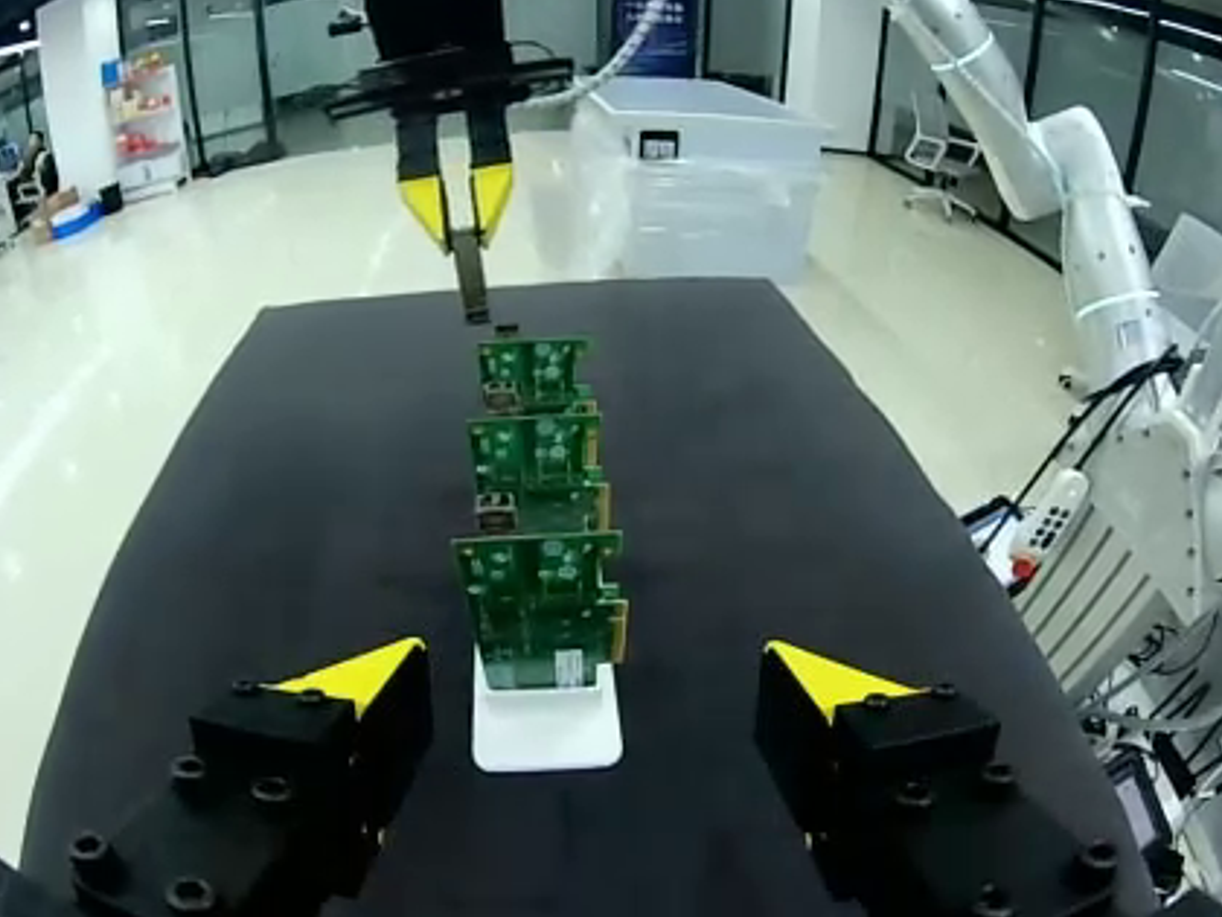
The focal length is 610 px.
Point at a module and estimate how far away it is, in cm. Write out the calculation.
Position in the image: (551, 615)
Edge pixels: (473, 614), (627, 606)
Size in pixels = √((627 - 473)² + (614 - 606)²) = 154 px
Actual size ≈ 6.7 cm
Distance = focal length × actual size / size in pixels = 610 × 6.7 / 154 = 26.5 cm
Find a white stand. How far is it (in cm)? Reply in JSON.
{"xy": [525, 732], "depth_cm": 30.2}
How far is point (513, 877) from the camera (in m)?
0.24
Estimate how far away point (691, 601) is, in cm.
38.7
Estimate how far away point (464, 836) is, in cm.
25.3
